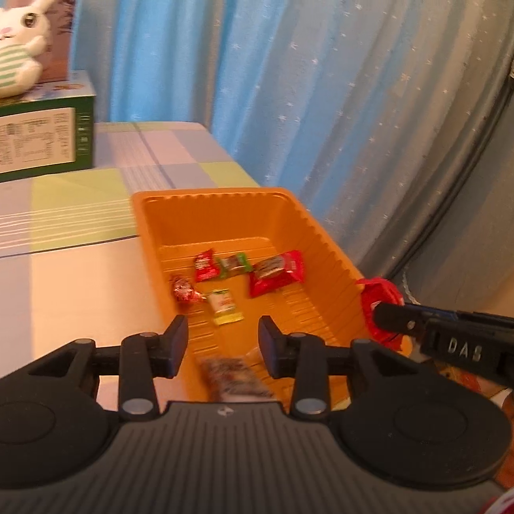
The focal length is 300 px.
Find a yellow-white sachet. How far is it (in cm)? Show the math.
Location: (225, 307)
Opposite edges: (219, 290), (230, 323)
Size in pixels = √((230 − 219)² + (323 − 290)²) = 35 px
Physical size ≈ 3.7 cm
Distance = focal length × physical size ÷ size in pixels = 300 × 3.7 ÷ 35 = 31.7 cm
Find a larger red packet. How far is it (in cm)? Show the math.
Location: (277, 273)
Opposite edges: (249, 282), (303, 263)
Size in pixels = √((303 − 249)² + (282 − 263)²) = 57 px
Physical size ≈ 6.5 cm
Distance = focal length × physical size ÷ size in pixels = 300 × 6.5 ÷ 57 = 34.2 cm
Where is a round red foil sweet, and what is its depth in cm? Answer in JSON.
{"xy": [186, 290], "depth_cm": 30.4}
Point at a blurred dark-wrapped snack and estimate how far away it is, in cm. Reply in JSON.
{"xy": [237, 378], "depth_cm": 20.5}
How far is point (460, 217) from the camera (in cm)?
83.8
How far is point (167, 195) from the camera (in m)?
0.330
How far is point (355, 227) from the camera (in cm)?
108.7
